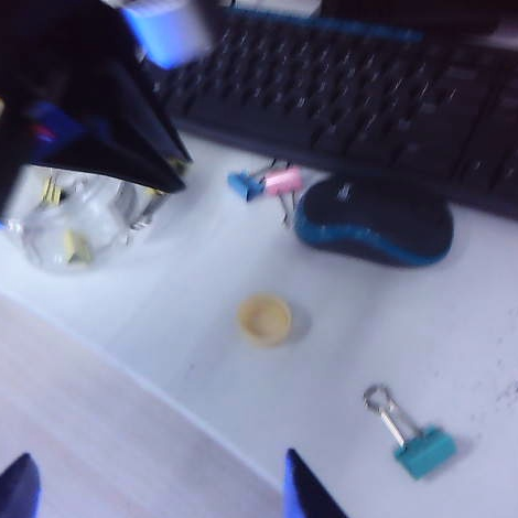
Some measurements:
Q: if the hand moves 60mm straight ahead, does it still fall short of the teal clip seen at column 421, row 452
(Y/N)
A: Y.
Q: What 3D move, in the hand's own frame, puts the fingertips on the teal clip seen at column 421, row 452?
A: Right: 109mm, down: 125mm, forward: 101mm.
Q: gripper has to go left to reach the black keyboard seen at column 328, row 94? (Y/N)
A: N.
